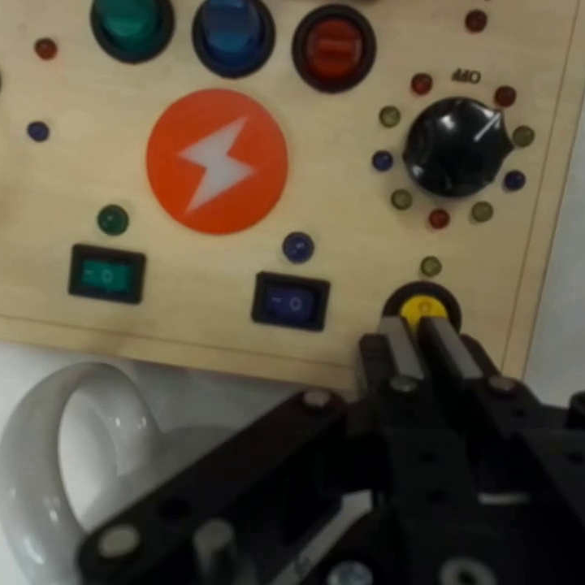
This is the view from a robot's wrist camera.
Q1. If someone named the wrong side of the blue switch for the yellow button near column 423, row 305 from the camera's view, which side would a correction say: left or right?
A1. right

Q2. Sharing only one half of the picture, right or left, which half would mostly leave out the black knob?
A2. left

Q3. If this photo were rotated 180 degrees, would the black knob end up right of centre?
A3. no

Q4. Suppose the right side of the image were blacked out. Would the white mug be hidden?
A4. no

